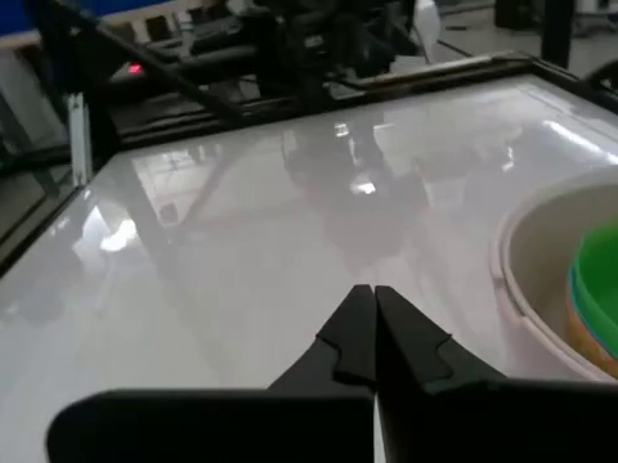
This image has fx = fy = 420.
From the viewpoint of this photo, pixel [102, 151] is 731 millimeters away.
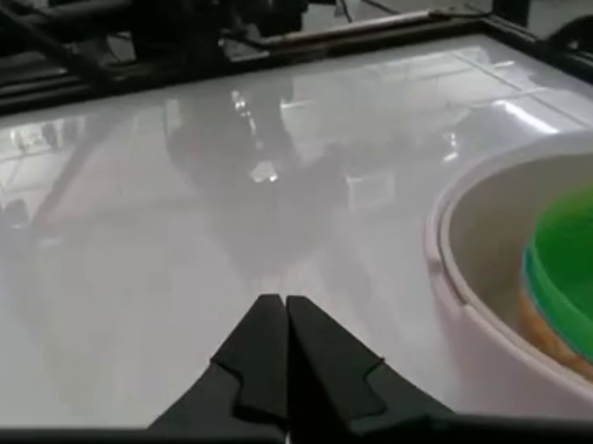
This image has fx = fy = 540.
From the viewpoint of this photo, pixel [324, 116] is 560 millimeters away.
